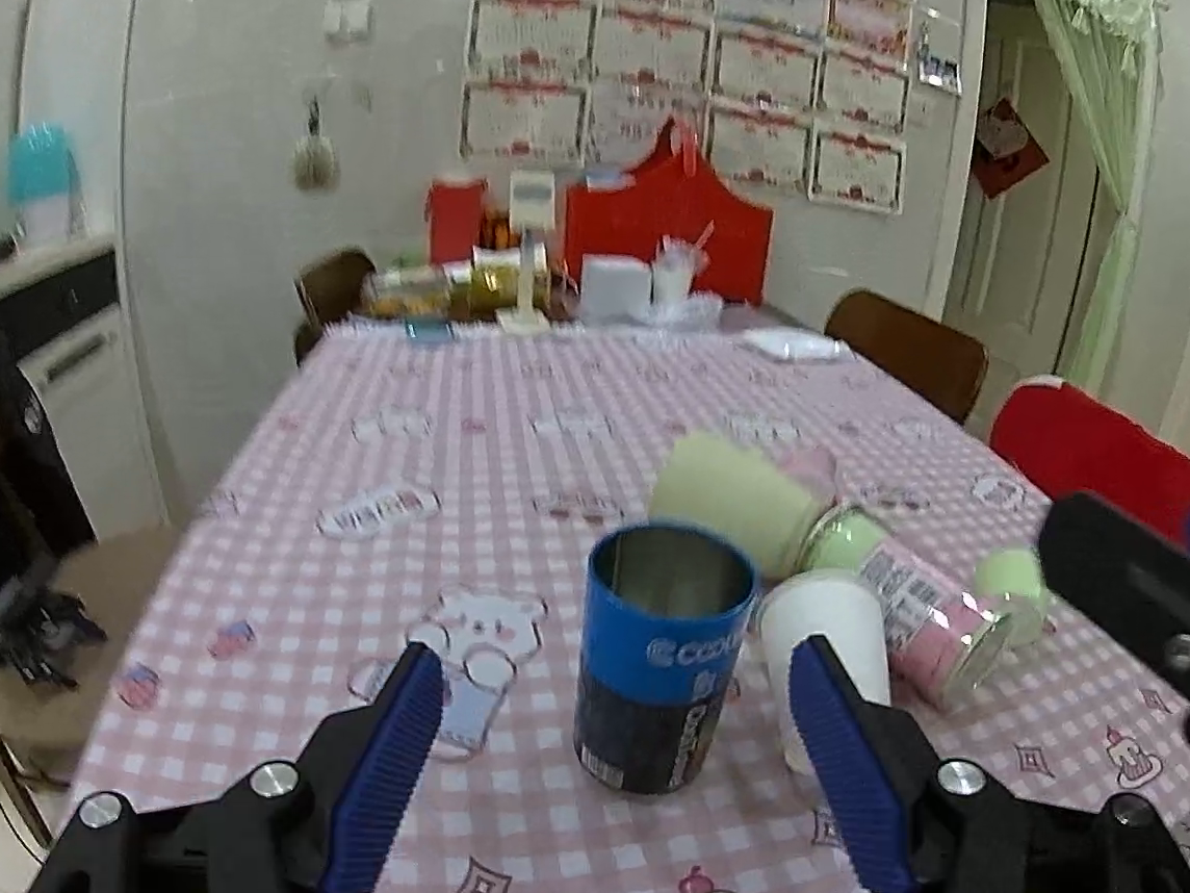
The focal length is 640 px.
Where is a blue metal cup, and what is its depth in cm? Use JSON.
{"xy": [668, 590], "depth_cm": 28.0}
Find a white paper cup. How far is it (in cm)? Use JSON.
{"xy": [829, 605], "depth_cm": 31.2}
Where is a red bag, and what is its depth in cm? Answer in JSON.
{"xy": [673, 196], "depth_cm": 115.9}
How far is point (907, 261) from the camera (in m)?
1.537
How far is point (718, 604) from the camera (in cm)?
26.9
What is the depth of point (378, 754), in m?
0.076
